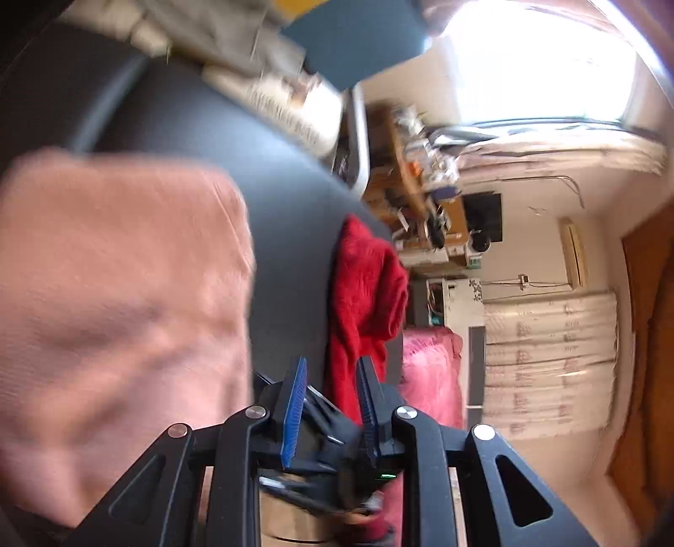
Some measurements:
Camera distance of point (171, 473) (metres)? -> approx. 0.052 m
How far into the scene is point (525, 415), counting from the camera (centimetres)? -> approx. 215.0 cm
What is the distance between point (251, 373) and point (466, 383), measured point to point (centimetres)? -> approx. 297.9 cm
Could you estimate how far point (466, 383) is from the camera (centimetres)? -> approx. 257.3 cm
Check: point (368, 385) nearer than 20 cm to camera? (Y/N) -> Y
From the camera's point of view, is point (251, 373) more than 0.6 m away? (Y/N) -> N
